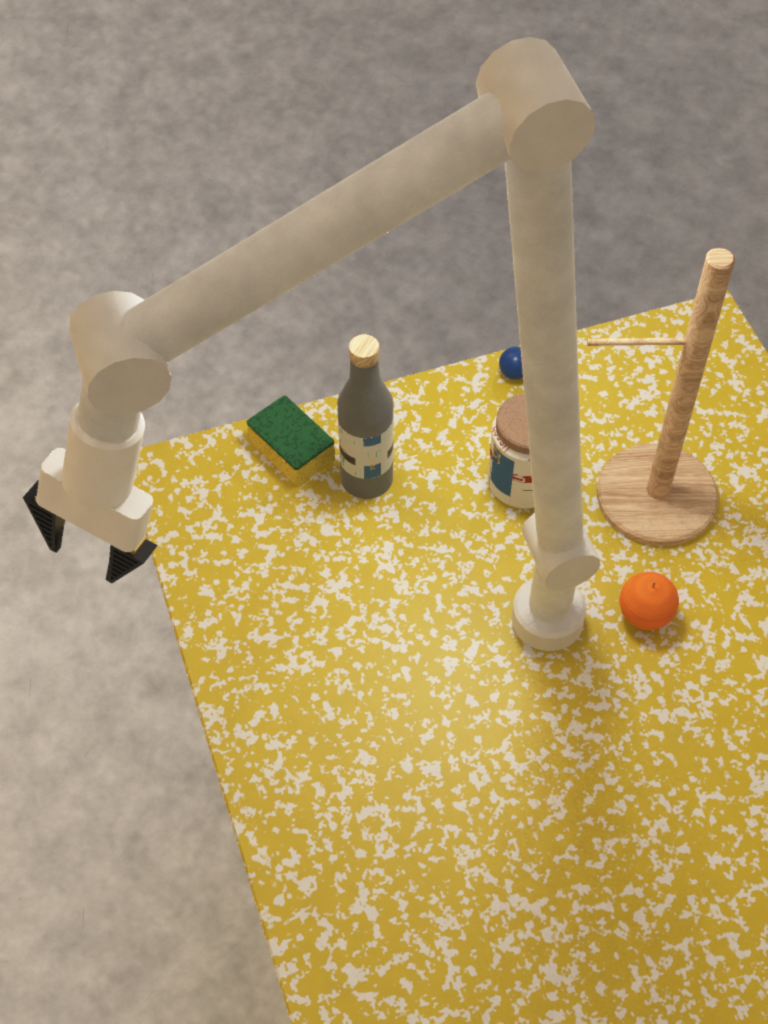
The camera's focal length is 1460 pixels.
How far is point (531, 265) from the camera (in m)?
1.054
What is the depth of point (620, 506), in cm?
162.9
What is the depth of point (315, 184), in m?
2.922
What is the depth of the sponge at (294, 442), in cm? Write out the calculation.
Real size ~ 9.6 cm
Opposite edges: (261, 411), (321, 468)
Size in the image = sqrt((321 - 261)**2 + (468 - 411)**2) = 83 px
Depth = focal length * real size / size in the image = 1460 * 9.6 / 83 = 168.9 cm
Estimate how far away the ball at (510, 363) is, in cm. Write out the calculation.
Real size ~ 3.8 cm
Opposite edges: (509, 347), (511, 379)
Size in the image = sqrt((511 - 509)**2 + (379 - 347)**2) = 32 px
Depth = focal length * real size / size in the image = 1460 * 3.8 / 32 = 173.4 cm
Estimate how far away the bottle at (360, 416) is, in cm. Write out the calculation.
Real size ~ 5.7 cm
Opposite edges: (338, 418), (392, 415)
Size in the image = sqrt((392 - 338)**2 + (418 - 415)**2) = 54 px
Depth = focal length * real size / size in the image = 1460 * 5.7 / 54 = 154.1 cm
